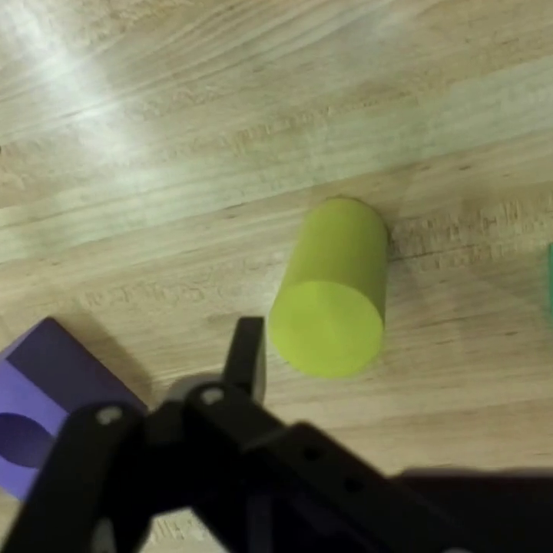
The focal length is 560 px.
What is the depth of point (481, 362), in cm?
26.8
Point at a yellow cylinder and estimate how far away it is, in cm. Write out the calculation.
Position in the image: (328, 308)
Edge pixels: (280, 285), (384, 289)
Apparent size = √((384 - 280)² + (289 - 285)²) = 104 px
Physical size ≈ 3.4 cm
Depth = focal length · physical size / apparent size = 560 · 3.4 / 104 = 18.3 cm
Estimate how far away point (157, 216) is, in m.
0.255
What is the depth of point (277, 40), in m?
0.214
